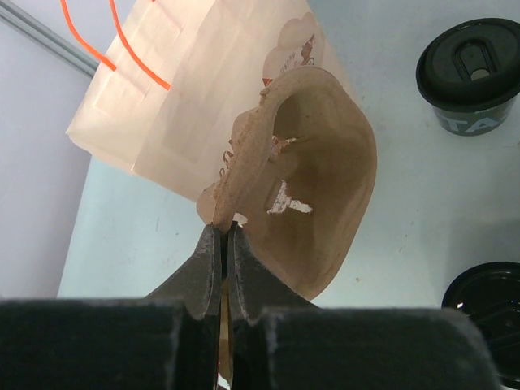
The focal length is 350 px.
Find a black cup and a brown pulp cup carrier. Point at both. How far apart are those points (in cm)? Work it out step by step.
Black cup: at (480, 58), depth ≈ 29.6 cm
Brown pulp cup carrier: at (296, 183), depth ≈ 19.8 cm
Difference across the image ≈ 20.8 cm
Depth difference = 29.6 − 19.8 = 9.8 cm
Distance = √(difference across the image² + depth difference²) = √(20.8² + 9.8²) = 23.0 cm
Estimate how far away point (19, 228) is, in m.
0.699
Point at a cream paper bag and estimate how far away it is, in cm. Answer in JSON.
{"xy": [217, 46], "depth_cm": 26.2}
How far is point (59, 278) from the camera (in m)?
0.763
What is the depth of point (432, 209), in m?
0.375
